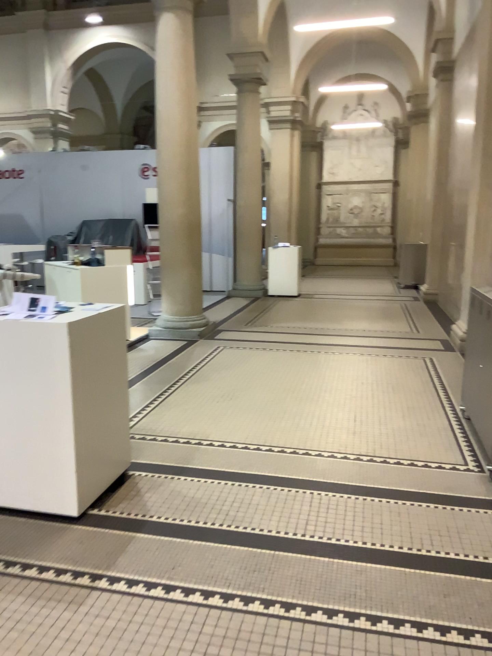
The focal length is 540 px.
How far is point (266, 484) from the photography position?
3.05m

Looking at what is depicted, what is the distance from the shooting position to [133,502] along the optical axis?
282cm

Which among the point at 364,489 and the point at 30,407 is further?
the point at 364,489

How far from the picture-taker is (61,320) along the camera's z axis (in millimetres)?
2562

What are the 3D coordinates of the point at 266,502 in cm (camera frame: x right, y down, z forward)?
(11, 95, 285)

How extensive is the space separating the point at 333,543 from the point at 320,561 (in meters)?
0.15

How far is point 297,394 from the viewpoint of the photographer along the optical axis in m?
4.57

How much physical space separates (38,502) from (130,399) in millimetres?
1634

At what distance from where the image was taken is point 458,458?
11.0 ft

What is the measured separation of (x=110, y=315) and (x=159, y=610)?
1.41 metres

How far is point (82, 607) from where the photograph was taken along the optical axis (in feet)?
6.77

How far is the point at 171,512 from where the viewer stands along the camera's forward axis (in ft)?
8.96

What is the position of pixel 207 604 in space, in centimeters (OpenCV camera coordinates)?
(-14, 108, 207)

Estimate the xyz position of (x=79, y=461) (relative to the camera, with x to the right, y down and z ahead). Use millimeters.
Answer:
(-806, 684, 2652)

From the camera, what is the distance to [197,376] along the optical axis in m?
5.00

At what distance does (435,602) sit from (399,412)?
214 centimetres

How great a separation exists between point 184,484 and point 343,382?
7.38 ft

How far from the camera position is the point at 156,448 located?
11.5 feet

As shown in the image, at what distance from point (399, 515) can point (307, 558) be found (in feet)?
2.03
